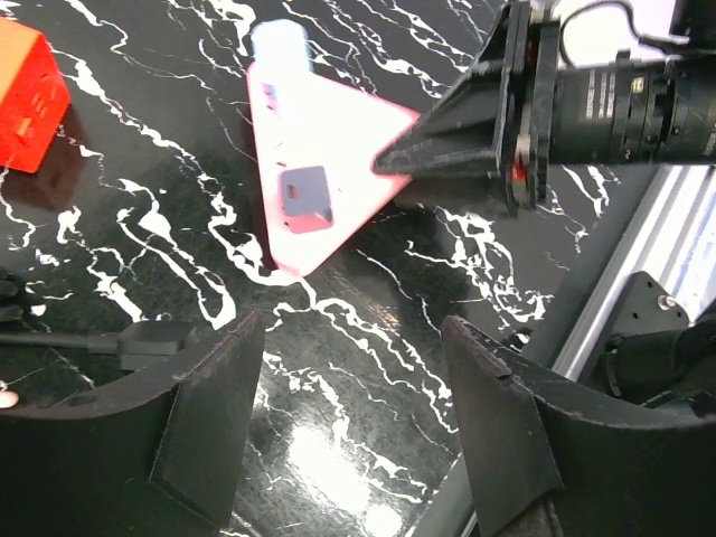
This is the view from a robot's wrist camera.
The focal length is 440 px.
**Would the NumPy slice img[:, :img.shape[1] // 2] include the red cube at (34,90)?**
yes

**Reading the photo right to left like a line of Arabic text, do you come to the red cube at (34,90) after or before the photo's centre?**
after

